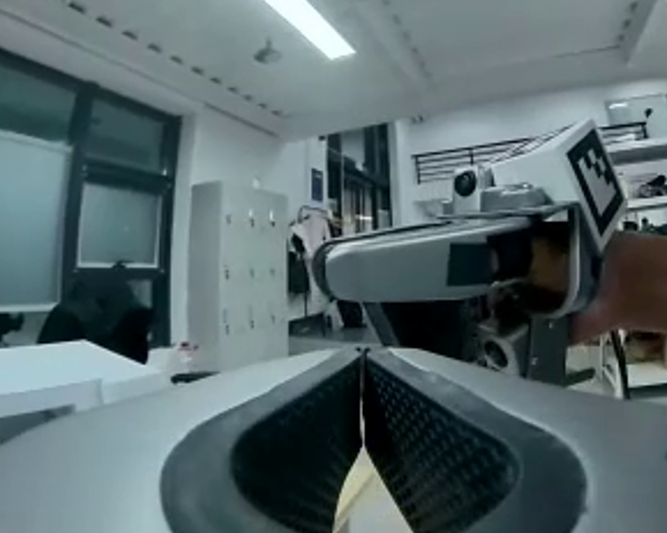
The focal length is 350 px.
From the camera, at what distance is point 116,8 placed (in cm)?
186.2

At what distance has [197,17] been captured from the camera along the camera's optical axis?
2074 mm

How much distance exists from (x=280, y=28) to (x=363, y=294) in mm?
2836

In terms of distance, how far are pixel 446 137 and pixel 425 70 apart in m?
2.48

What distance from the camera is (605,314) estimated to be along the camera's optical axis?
18.6cm

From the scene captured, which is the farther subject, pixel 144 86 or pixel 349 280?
pixel 144 86

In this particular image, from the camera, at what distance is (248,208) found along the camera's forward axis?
3.08 m

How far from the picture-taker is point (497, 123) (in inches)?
189.79

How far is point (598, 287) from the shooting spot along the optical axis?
0.543ft

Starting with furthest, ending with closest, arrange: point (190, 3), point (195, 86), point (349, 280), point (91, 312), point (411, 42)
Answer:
point (195, 86) > point (411, 42) > point (190, 3) > point (91, 312) > point (349, 280)

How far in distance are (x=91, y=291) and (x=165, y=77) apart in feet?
7.34

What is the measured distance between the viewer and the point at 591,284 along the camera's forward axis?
0.16 m

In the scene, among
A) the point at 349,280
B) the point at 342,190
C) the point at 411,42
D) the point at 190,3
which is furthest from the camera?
the point at 342,190

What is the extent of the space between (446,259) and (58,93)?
3419mm

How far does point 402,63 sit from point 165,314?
3.09m

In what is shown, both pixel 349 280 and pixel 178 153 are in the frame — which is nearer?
pixel 349 280

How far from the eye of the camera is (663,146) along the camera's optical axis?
6.295ft

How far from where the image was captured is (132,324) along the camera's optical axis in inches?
59.91

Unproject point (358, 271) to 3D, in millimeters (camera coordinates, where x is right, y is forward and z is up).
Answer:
(11, 148, -2)

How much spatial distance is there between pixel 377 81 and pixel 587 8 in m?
2.06

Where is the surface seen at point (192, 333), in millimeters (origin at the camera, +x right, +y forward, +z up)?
(-1209, 3018, -606)

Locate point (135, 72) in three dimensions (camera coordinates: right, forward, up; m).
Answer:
(-1.676, 2.377, 1.498)

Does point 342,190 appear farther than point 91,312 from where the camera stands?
Yes
